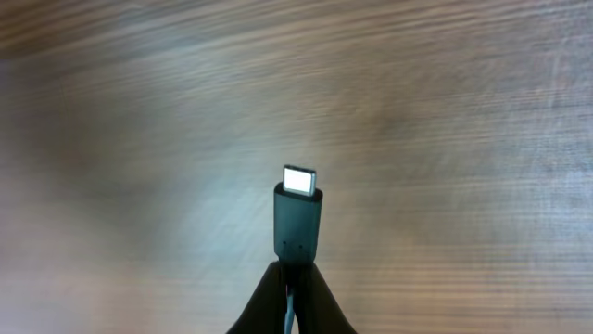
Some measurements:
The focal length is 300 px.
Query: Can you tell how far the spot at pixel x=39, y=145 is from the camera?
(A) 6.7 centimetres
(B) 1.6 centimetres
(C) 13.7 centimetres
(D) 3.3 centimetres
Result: C
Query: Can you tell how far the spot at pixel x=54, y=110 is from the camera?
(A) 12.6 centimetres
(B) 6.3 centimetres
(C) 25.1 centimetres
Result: A
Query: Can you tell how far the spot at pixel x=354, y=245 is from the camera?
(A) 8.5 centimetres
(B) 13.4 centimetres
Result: B
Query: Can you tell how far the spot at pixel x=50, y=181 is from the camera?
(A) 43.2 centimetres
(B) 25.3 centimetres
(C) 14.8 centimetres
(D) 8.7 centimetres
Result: C
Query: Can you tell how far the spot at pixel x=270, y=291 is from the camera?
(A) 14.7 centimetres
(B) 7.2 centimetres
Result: B
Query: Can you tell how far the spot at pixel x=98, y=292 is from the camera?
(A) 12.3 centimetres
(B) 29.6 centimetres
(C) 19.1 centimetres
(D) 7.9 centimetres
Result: C
